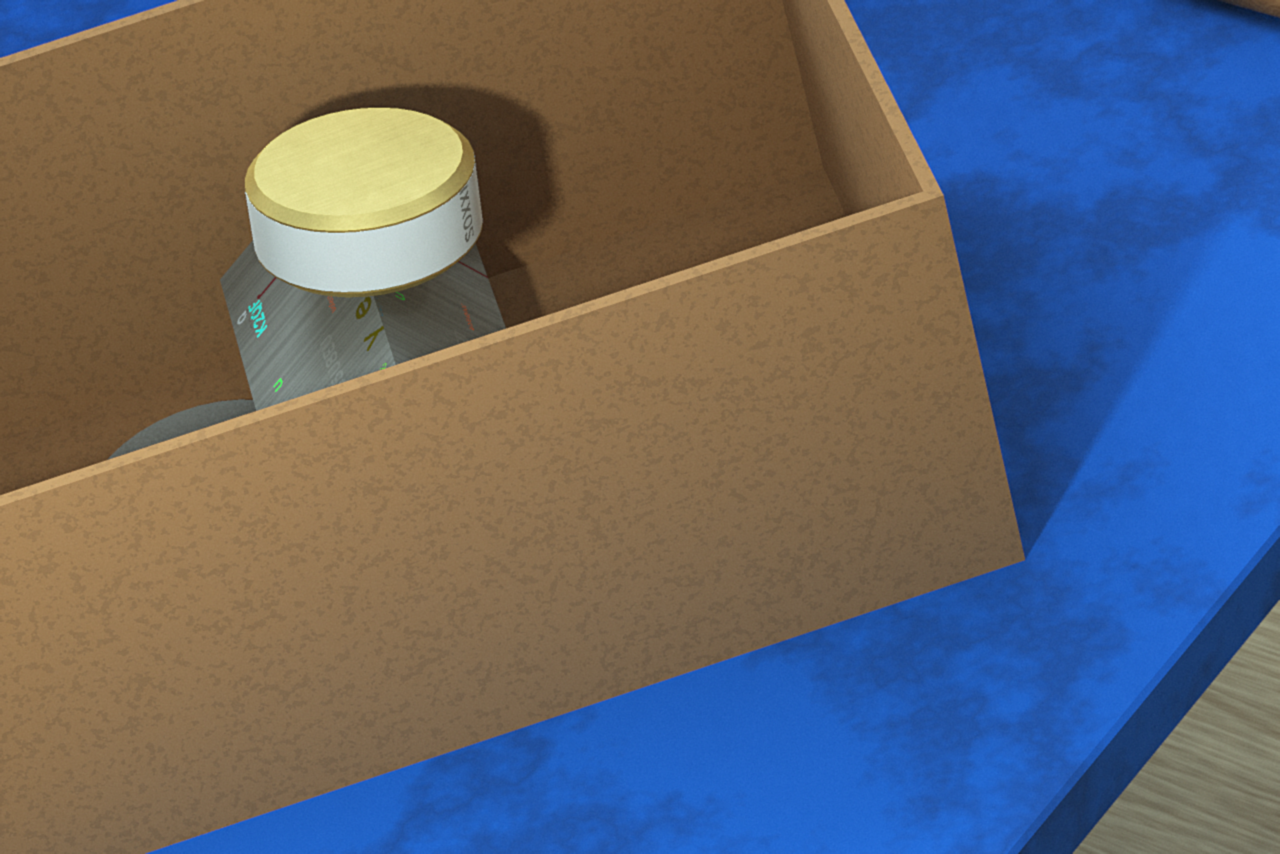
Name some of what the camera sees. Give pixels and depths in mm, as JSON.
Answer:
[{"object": "can", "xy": [364, 202], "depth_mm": 1609}]

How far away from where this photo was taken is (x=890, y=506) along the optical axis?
5.154 ft

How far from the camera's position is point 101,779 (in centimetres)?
156.2

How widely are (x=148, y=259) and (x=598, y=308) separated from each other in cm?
31.4

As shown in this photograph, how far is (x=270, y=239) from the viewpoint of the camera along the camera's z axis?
1.621 meters

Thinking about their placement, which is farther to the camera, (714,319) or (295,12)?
(295,12)

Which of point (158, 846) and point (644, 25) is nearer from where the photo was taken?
point (158, 846)

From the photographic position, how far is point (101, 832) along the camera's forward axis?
1577mm

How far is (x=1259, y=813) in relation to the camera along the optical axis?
2498 mm

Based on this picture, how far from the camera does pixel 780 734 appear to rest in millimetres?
1562

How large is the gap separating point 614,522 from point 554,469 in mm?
34

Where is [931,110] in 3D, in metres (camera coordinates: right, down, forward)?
(0.119, -0.129, 1.812)

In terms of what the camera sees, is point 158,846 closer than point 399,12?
Yes

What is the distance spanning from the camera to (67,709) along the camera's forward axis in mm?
1539

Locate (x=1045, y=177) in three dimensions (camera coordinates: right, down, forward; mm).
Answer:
(161, -99, 1763)

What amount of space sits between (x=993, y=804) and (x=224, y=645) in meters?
0.270

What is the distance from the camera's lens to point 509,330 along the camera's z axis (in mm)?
1490

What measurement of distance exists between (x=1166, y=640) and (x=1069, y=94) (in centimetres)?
32.2
